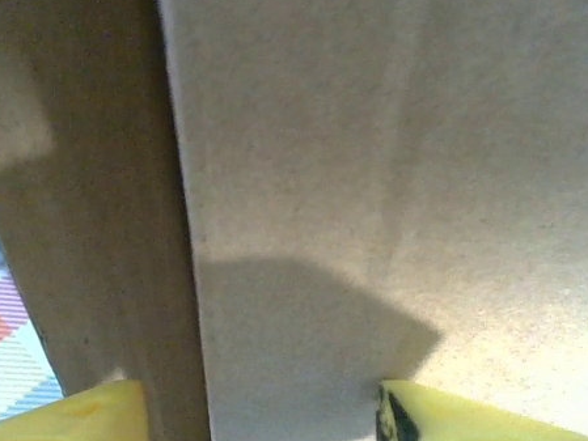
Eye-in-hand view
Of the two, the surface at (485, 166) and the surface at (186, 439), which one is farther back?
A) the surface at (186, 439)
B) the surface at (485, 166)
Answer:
A
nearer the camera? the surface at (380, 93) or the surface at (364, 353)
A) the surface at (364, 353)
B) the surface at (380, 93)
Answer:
B
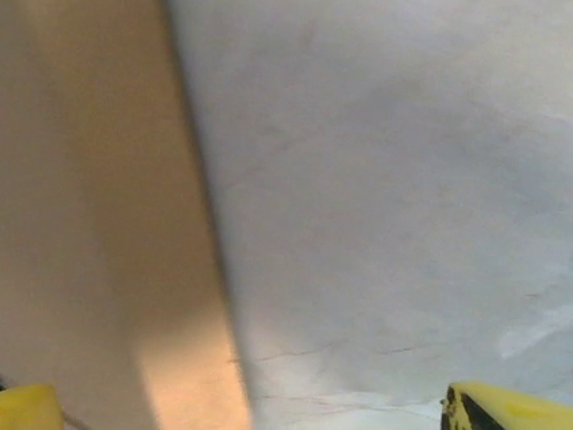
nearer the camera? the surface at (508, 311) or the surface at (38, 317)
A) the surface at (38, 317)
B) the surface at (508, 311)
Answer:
B
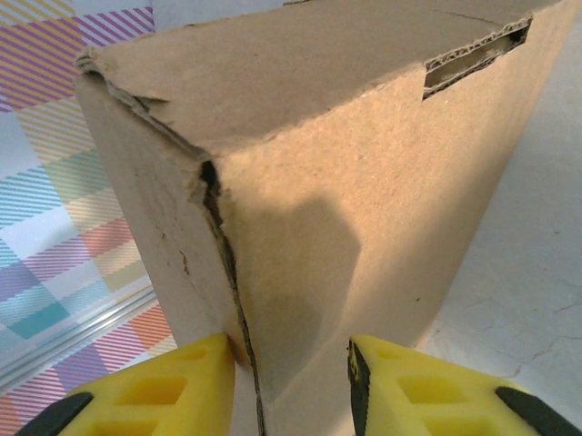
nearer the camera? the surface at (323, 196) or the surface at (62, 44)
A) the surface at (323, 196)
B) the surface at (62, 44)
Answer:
A
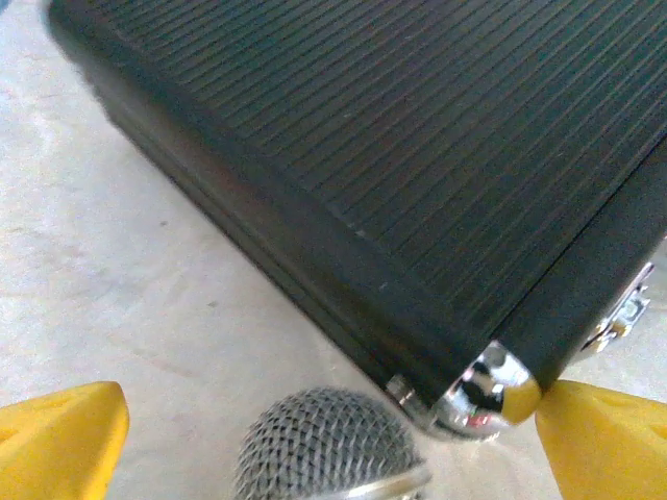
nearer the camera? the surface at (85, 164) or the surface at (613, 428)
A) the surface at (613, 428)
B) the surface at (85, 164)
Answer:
A
